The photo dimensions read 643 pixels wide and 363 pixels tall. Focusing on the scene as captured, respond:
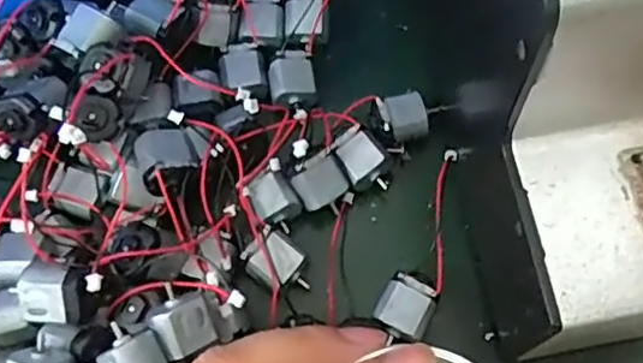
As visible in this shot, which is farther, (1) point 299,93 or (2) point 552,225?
(1) point 299,93

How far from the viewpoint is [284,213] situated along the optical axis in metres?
0.27

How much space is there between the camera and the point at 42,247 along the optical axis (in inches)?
9.89

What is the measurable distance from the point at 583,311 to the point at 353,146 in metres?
0.12

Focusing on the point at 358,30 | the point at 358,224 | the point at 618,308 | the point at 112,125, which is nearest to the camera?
the point at 618,308

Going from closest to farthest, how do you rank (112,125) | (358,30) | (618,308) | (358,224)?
(618,308)
(112,125)
(358,224)
(358,30)

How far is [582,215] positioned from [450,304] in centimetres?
9.1

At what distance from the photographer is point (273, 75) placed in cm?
28.6

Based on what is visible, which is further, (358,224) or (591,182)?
(358,224)

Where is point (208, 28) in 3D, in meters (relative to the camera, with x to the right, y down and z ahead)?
(-0.047, -0.064, 0.291)

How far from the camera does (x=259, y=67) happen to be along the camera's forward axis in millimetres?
289

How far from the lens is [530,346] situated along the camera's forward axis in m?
0.26

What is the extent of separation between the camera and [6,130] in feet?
0.82

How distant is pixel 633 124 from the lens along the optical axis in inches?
7.70

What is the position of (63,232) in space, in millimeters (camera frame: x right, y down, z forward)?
(-92, 18, 256)

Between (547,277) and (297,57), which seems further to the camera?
(297,57)

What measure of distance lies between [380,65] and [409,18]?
2.4 centimetres

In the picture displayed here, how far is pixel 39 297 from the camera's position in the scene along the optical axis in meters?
0.23

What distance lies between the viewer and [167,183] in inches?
9.98

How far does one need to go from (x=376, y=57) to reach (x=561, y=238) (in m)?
0.15

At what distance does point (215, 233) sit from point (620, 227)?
0.14 metres

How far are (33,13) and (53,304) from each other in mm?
111

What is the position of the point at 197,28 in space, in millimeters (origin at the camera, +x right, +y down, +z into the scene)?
(-51, -63, 291)
